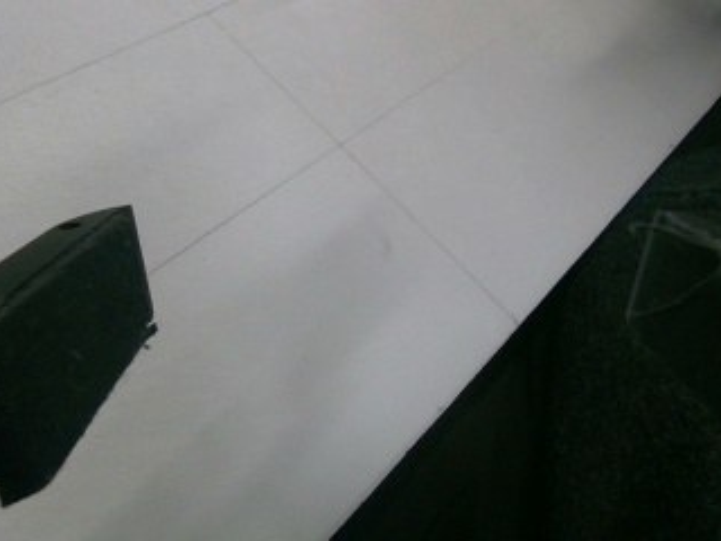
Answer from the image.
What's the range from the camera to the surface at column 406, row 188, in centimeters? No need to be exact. Close to 21 cm.
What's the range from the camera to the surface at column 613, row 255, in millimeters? The camera is 240 mm from the surface at column 613, row 255.
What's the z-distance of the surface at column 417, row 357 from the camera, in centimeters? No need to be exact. Depth: 18 cm.
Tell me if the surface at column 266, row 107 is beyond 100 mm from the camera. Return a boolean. true
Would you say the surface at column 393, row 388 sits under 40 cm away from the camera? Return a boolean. true
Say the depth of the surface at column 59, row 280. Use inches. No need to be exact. It's roughly 3 in from the lens.
